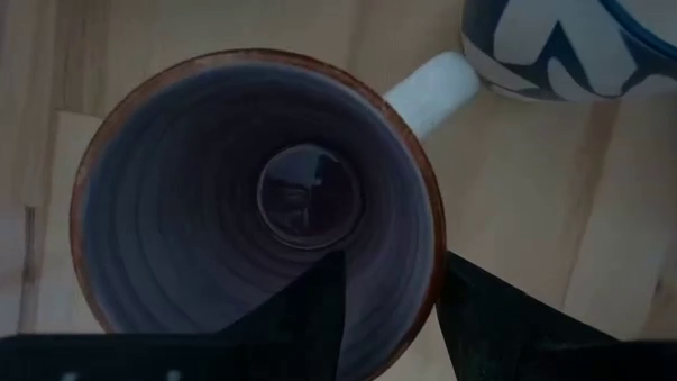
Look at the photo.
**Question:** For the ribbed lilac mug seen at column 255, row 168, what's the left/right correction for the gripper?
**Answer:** Left 5.7 cm

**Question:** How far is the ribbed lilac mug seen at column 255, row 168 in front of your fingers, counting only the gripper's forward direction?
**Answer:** 6.0 cm

